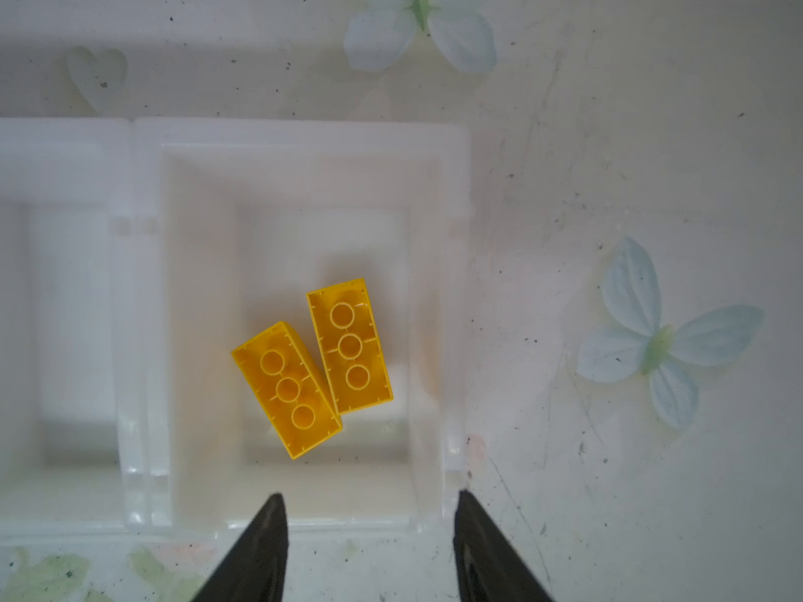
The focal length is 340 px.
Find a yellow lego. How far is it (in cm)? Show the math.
Position in the image: (274, 360)
Opposite edges: (259, 334), (321, 442)
Span in pixels = √((321 - 259)² + (442 - 334)²) = 125 px
Real span ≈ 6.3 cm
Distance = focal length · real span / span in pixels = 340 · 6.3 / 125 = 17.1 cm
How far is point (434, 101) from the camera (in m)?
0.198
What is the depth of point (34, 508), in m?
0.167
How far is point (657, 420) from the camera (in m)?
0.215
